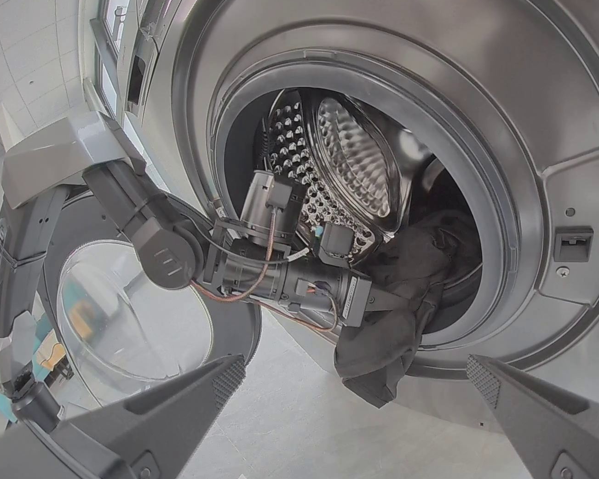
The image puts point [199, 59] at a depth of 6.9 in.
Point [292, 76] and point [174, 131] are 8.4 in apart.
distance from point [546, 245] to point [199, 59] is roughly 11.5 in
Looking through the camera, point [308, 440] is about 19.0 in away.
The distance from the camera to point [546, 245] comes out to 3.5 in.
The image puts point [174, 131] at a depth of 11.0 in.
